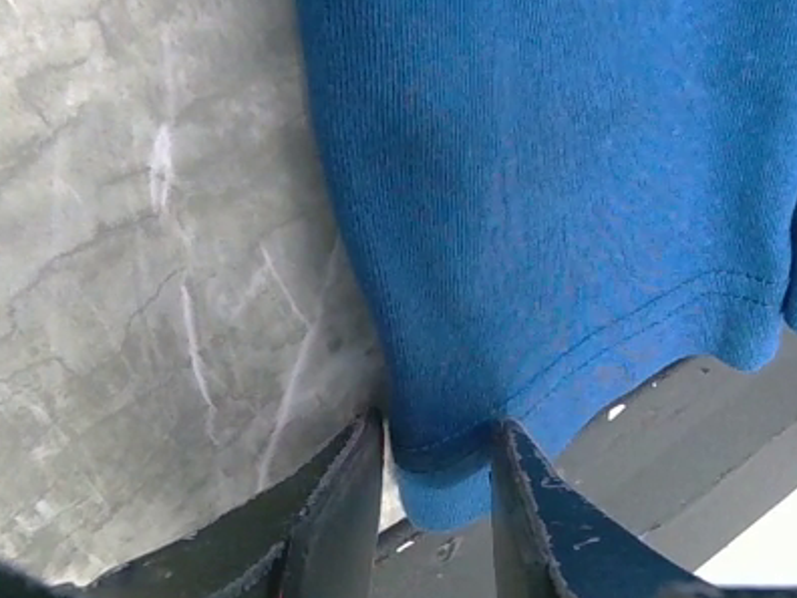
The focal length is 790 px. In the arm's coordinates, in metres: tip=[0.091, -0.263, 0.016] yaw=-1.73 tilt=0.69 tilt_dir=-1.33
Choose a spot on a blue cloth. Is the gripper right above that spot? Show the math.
Blue cloth: at (632, 93)
Going straight down, the gripper lands at: (434, 432)
Error right in the image ≈ 0.043 m
Error up in the image ≈ 0.056 m
Image right, in the arm's axes = (cos(yaw), sin(yaw)) = (cos(-1.73), sin(-1.73)) = (-0.159, -0.987)
Image up, in the arm's axes = (-sin(yaw), cos(yaw)) = (0.987, -0.159)
Move = error right · image right + error up · image up = 0.043 · (-0.159, -0.987) + 0.056 · (0.987, -0.159) = (0.048, -0.051) m
Target = tip + move = (0.091, -0.263) + (0.048, -0.051) = (0.139, -0.314) m
Distance to move = √(0.048² + (-0.051)²) = 0.070 m
Lined up (within 0.02 m)? 0.070 ≥ 0.02, so no
